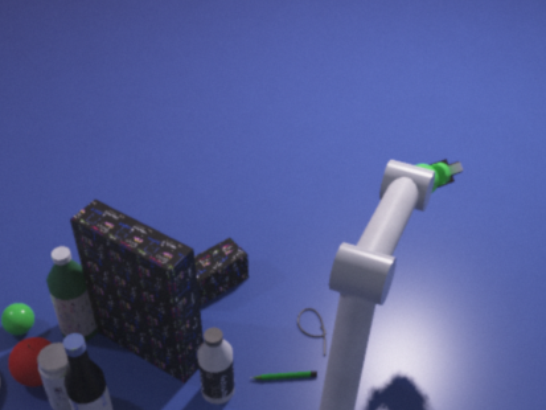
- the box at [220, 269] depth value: 1.5 m.
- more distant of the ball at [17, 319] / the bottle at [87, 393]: The ball.
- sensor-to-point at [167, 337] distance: 1.4 m.
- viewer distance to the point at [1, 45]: 2.2 m.
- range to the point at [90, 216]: 1.3 m.
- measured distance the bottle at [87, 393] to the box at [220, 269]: 0.4 m.
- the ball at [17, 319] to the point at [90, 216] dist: 0.3 m.
